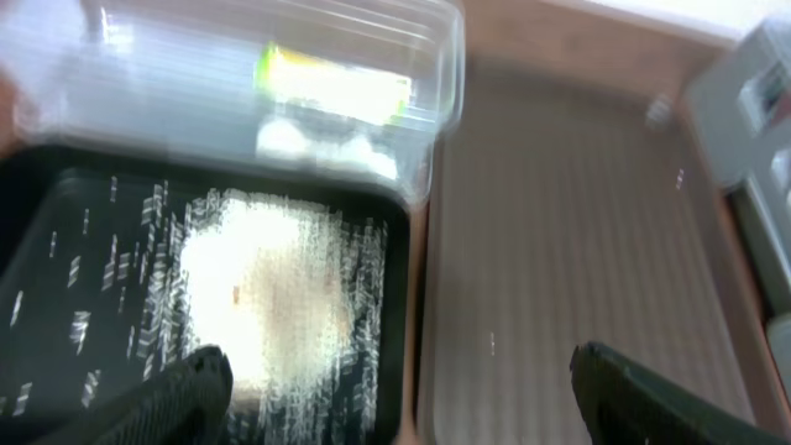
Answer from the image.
The left-right offset of the black tray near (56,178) with respect to the end effector is 248 millimetres left.
The forward offset of the black tray from the gripper's fingertips along the tool axis is 202 millimetres.
